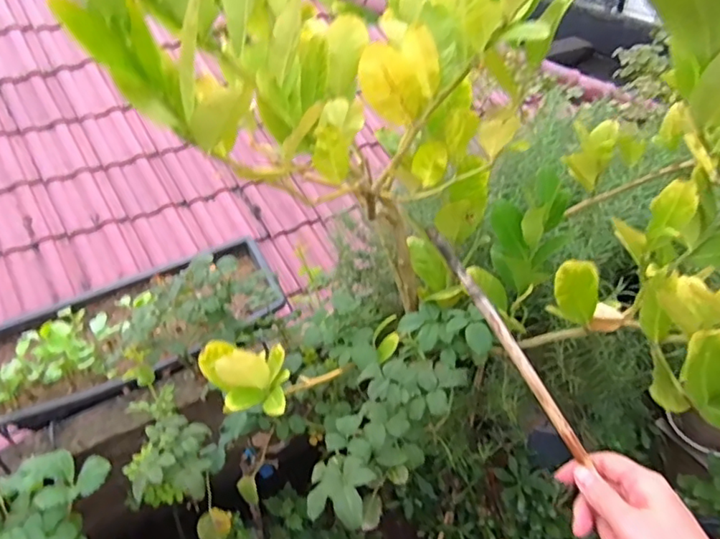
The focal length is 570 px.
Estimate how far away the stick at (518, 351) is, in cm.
50.4
